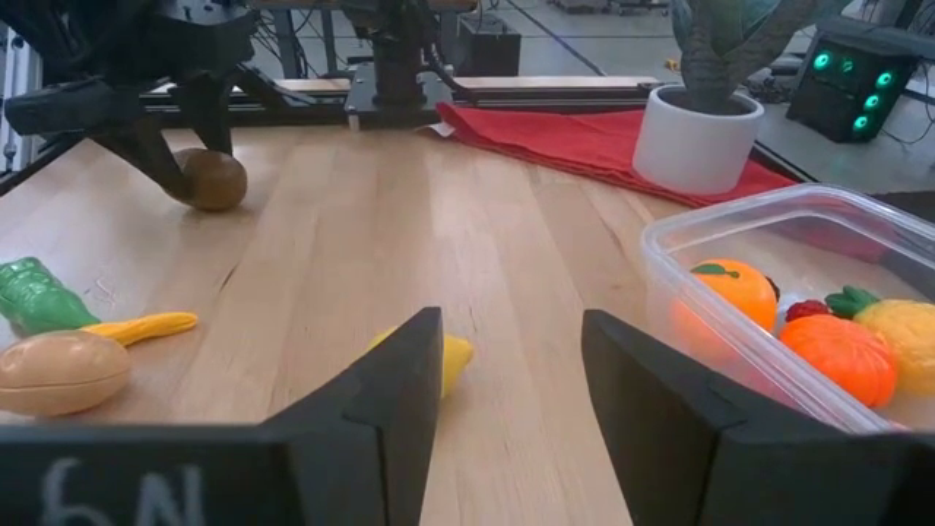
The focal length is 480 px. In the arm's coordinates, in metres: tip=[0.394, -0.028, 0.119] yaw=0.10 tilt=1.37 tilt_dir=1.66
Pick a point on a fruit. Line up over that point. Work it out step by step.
Fruit: pixel (215, 178)
Where the gripper would land: below the picture
Error right in the picture ≈ -0.213 m
Error up in the picture ≈ 0.276 m
Picture right, in the arm's axes = (cos(yaw), sin(yaw)) = (cos(0.10), sin(0.10)) = (0.995, 0.100)
Picture up, in the arm's axes = (-sin(yaw), cos(yaw)) = (-0.100, 0.995)
Move = error right · picture right + error up · picture up = -0.213 · (0.995, 0.100) + 0.276 · (-0.100, 0.995) = (-0.240, 0.253) m
New position = tip + move = (0.394, -0.028) + (-0.240, 0.253) = (0.154, 0.225) m
Distance to move = √((-0.240)² + 0.253²) = 0.349 m
Lined up to begin with (within 0.02 m)? 0.349 ≥ 0.02, so no
